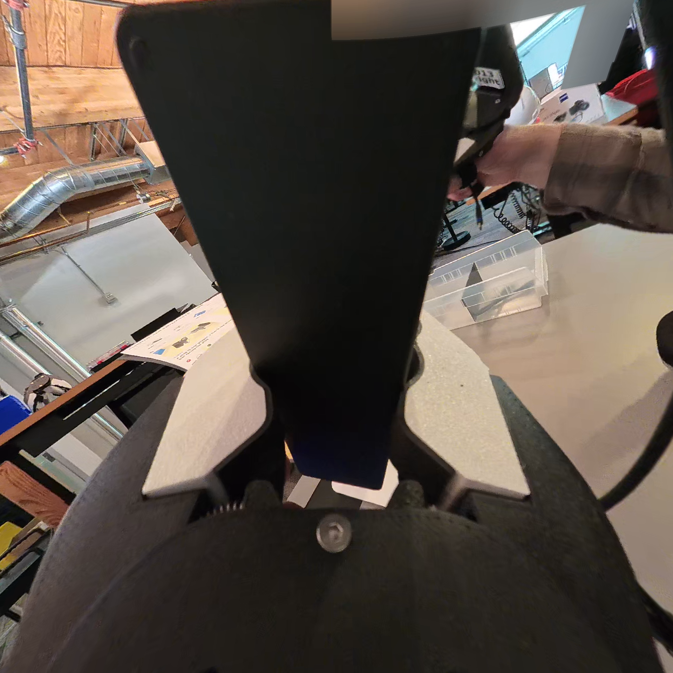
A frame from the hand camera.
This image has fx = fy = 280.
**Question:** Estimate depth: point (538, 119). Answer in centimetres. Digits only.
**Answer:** 160.4

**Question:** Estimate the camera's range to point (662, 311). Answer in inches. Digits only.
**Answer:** 16.3

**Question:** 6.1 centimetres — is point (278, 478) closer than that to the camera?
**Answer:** No.

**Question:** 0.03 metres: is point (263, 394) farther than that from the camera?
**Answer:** Yes.

